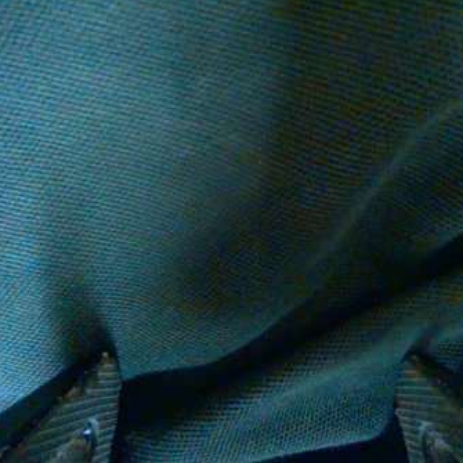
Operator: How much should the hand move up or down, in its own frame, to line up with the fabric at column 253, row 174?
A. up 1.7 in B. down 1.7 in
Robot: A
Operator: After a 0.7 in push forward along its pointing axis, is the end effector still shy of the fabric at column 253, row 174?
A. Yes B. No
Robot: B
